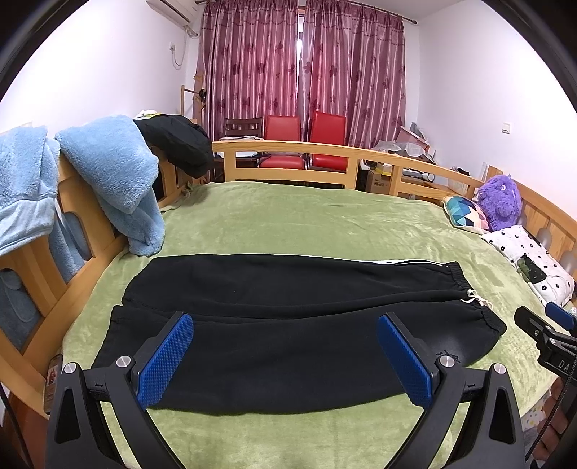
1. Locate a green bed cover with one point. Answer "unknown" if you can't see it.
(306, 220)
2. what is distance between pixel (348, 298) and pixel (420, 88)
2.889 meters
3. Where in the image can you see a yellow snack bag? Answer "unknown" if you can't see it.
unknown
4. Which sits further from the lens, pixel (320, 350) or pixel (164, 119)?
Pixel (164, 119)
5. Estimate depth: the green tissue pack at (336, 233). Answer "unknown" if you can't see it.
unknown
